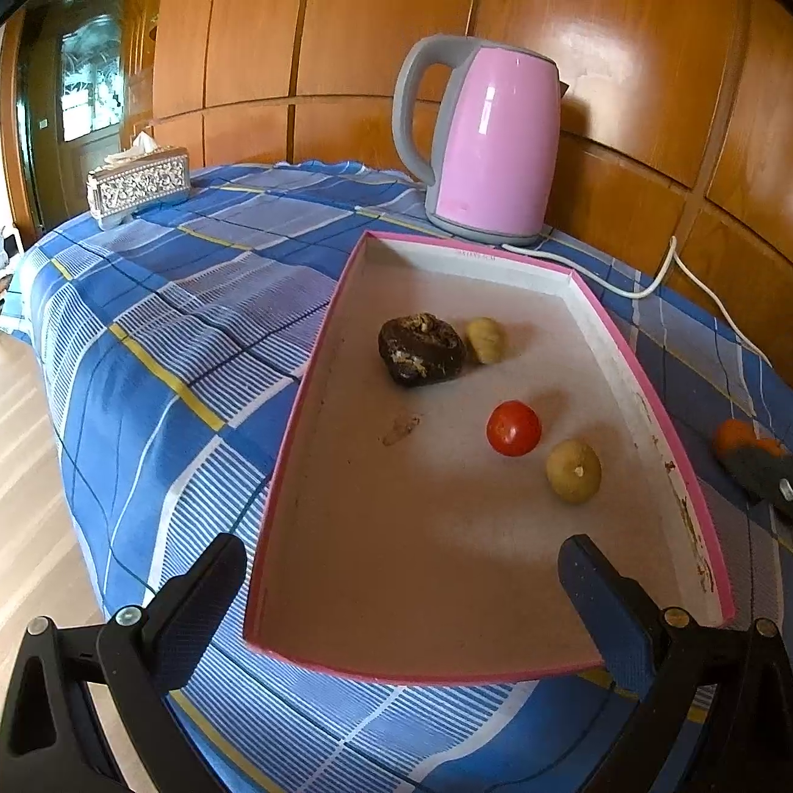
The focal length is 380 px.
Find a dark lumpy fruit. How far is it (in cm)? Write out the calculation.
Pixel: (419, 348)
Opposite edges: (414, 314), (429, 384)
Apparent span = √((429 - 414)² + (384 - 314)²) = 72 px
Real span ≈ 3.9 cm
Distance from the camera = focal length × real span / apparent span = 380 × 3.9 / 72 = 20.6 cm
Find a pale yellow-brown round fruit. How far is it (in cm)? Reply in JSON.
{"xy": [572, 461], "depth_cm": 15.1}
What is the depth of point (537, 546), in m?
0.146
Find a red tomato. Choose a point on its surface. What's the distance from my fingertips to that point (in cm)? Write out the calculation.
Where the fingertips would meet: pixel (400, 522), depth ≈ 13.1 cm
Red tomato: pixel (514, 427), depth ≈ 16.2 cm
Ahead = object depth - fingertip depth = 16.2 - 13.1 = 3.1 cm
Right of the fingertips ≈ 5.0 cm
Down from the fingertips ≈ -3.3 cm
Distance = √(ahead² + right² + down²) = √(3.1² + 5.0² + (-3.3)²) = 6.7 cm
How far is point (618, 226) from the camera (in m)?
0.428
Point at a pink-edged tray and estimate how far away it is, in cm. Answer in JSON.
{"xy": [405, 560], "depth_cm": 13.7}
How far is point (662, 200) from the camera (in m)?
0.363
